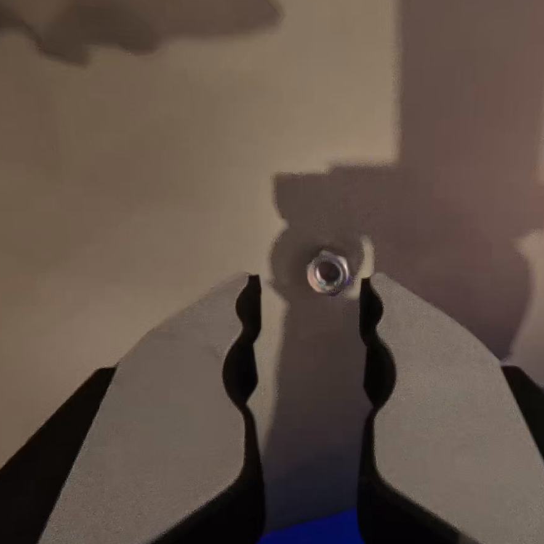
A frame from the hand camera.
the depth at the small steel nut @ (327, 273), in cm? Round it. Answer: 20 centimetres
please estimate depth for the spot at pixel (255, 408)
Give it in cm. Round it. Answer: 23 centimetres
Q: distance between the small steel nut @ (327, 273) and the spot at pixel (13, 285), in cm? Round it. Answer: 15 centimetres
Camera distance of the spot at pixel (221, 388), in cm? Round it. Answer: 9 centimetres
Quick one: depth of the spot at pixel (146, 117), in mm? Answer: 206 millimetres
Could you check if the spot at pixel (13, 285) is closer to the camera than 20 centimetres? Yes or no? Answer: No
